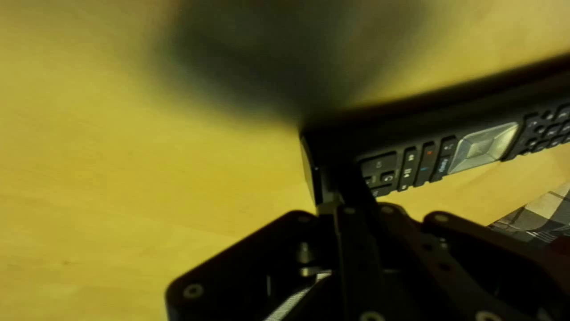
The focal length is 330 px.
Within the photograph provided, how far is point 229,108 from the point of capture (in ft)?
0.500

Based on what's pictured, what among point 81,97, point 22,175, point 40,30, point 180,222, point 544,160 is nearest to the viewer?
point 40,30

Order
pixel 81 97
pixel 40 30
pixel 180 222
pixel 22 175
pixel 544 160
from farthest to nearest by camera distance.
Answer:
pixel 544 160
pixel 180 222
pixel 22 175
pixel 81 97
pixel 40 30

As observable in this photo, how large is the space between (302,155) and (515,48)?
0.121 meters

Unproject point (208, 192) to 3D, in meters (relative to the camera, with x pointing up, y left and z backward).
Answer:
(-0.018, 0.045, -0.194)

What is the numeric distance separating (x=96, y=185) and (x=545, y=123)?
0.805 ft

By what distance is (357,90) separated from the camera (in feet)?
0.530

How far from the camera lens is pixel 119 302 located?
27.5 cm

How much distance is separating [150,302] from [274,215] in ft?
0.502

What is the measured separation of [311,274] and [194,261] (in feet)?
0.510

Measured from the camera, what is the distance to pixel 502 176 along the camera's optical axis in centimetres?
27.2

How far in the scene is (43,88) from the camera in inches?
4.95

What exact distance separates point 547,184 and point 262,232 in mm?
318

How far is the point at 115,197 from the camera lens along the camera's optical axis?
0.588 ft

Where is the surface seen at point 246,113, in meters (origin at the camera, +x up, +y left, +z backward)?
(0.024, 0.018, -0.156)

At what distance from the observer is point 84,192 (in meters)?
0.172

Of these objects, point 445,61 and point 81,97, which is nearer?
point 81,97

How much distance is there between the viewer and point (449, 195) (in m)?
0.275

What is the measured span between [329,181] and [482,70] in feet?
0.326

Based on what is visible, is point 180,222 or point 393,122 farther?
point 180,222

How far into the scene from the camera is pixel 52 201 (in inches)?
6.75

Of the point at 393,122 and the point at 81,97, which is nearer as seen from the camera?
the point at 81,97

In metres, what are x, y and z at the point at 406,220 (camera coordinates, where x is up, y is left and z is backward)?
(-0.021, -0.045, -0.120)
